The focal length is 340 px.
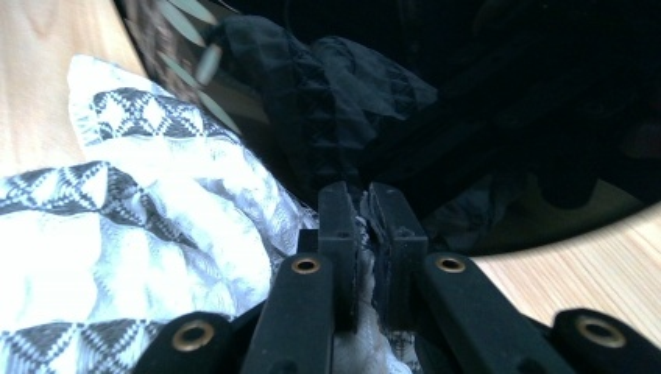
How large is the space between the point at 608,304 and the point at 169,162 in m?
0.181

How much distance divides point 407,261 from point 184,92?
0.105m

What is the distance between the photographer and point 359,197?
0.329 ft

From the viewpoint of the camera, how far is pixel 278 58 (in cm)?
11.1

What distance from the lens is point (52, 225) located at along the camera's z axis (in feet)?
0.291

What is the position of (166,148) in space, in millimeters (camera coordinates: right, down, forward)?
(-54, -13, 111)

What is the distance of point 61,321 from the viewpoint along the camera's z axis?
0.081 m

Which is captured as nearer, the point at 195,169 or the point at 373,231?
the point at 373,231

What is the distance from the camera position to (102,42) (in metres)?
0.156

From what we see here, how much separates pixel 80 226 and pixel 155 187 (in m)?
0.022

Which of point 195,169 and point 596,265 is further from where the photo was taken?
point 596,265

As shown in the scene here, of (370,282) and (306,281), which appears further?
(370,282)

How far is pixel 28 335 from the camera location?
0.078m

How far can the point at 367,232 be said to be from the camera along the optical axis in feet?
0.306

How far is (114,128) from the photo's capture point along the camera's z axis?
0.357 feet

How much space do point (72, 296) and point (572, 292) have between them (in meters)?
0.175

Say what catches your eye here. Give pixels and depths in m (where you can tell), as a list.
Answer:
- dark tray (482, 117)
- cloth (133, 211): 0.097 m

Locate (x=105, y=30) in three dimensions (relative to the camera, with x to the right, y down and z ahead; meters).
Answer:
(-0.107, -0.075, 0.160)
